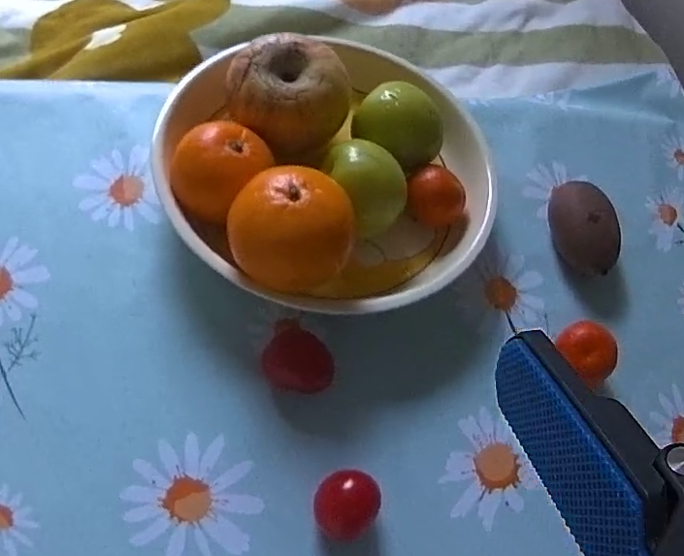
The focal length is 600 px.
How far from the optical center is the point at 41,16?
63.9cm

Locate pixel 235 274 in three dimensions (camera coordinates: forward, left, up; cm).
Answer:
(28.1, 5.0, 0.2)

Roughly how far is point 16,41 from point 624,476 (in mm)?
763

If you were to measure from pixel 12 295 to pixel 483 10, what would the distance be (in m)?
0.74

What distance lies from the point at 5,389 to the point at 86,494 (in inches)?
2.66

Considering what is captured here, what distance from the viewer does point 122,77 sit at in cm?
59.3

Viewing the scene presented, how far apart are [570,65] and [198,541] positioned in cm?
73.3

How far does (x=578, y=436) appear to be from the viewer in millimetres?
90

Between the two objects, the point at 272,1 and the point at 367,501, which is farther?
the point at 272,1

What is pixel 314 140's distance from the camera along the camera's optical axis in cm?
32.4

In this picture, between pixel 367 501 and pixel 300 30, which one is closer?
pixel 367 501

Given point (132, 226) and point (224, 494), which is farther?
point (132, 226)

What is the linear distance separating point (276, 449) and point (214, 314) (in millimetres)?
78

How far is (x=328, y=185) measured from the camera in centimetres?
27.2

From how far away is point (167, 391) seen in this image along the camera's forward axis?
0.929 ft

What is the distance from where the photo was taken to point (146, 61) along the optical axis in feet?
1.98

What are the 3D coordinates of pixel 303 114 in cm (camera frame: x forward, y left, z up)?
(31.2, 2.0, 8.8)

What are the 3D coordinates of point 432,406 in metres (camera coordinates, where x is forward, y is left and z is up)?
(0.308, -0.048, -0.068)

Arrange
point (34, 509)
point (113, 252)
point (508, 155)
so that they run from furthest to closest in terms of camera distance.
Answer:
point (508, 155) > point (113, 252) > point (34, 509)

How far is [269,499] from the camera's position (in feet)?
0.88

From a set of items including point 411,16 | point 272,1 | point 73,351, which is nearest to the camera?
point 73,351

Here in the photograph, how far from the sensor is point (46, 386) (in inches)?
10.56

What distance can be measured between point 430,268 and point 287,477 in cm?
13.7
